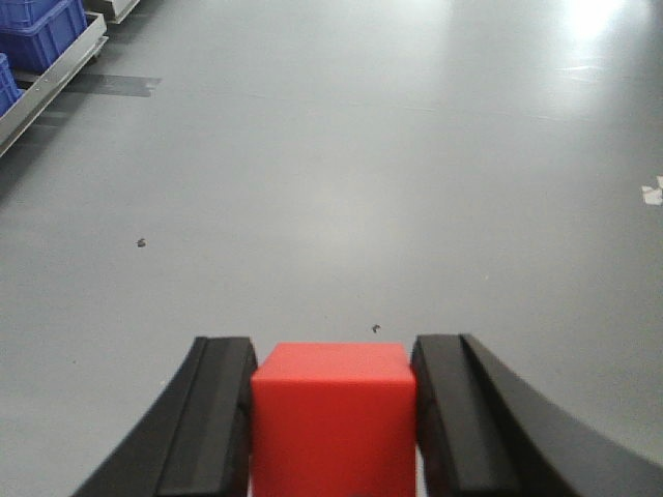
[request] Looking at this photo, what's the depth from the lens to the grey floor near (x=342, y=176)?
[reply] From the look of it, the grey floor near (x=342, y=176) is 1.63 m from the camera.
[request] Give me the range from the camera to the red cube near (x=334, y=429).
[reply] In this image, the depth of the red cube near (x=334, y=429) is roughly 0.11 m.
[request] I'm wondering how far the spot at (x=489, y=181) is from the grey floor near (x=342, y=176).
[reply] The direct distance between the grey floor near (x=342, y=176) and the spot at (x=489, y=181) works out to 0.45 m.
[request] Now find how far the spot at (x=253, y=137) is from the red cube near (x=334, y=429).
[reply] Measured point to point, the red cube near (x=334, y=429) and the spot at (x=253, y=137) are 1.75 m apart.
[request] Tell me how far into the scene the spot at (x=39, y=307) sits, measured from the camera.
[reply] From the lens, the spot at (x=39, y=307) is about 1.39 m away.
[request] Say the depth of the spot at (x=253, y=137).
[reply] From the viewpoint of this photo, the spot at (x=253, y=137) is 1.80 m away.
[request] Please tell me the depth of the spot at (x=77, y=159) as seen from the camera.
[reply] The estimated depth of the spot at (x=77, y=159) from the camera is 1.77 m.
